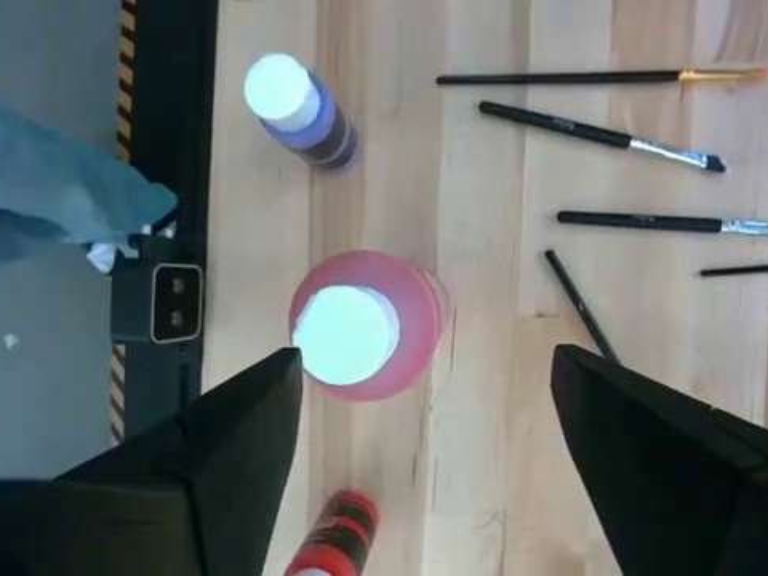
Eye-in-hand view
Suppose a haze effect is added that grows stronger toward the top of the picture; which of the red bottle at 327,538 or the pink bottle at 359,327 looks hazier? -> The pink bottle.
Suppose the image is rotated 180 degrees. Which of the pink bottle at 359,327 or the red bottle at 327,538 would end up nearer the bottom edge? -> The pink bottle.
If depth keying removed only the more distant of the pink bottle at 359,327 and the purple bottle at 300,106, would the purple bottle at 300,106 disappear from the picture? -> Yes.
